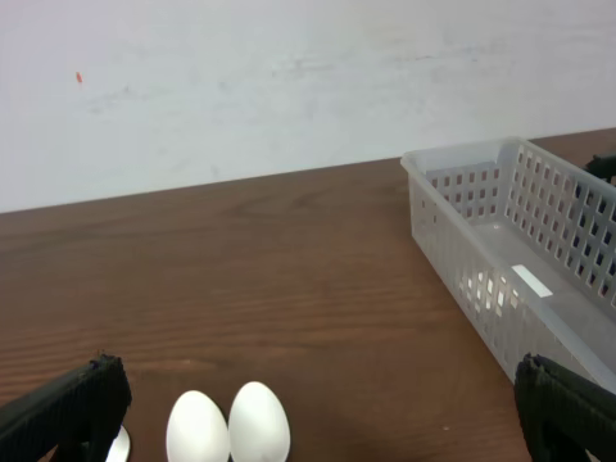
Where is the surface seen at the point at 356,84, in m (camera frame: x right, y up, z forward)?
(0.065, 0.197, 0.559)

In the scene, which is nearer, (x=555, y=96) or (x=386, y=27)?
(x=386, y=27)

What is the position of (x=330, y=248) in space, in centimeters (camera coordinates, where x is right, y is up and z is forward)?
(2.4, -1.8, 44.1)

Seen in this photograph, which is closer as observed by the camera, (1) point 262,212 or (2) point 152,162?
(1) point 262,212

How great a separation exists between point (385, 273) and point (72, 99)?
44.5 cm

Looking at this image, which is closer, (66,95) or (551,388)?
(551,388)

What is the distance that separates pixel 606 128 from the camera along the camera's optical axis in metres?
0.644

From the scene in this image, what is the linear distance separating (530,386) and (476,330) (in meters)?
0.252

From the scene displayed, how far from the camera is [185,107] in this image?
55.0 centimetres

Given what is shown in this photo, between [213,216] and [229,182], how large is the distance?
3.78 inches

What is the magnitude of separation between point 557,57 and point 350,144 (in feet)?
1.033

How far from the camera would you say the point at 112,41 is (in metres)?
0.499

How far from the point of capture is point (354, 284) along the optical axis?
38.7 cm

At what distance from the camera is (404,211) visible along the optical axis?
1.615 feet

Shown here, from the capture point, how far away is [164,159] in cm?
58.5

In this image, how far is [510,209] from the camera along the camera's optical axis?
42.2cm

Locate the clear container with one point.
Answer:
(570, 277)

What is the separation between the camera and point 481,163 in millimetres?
418
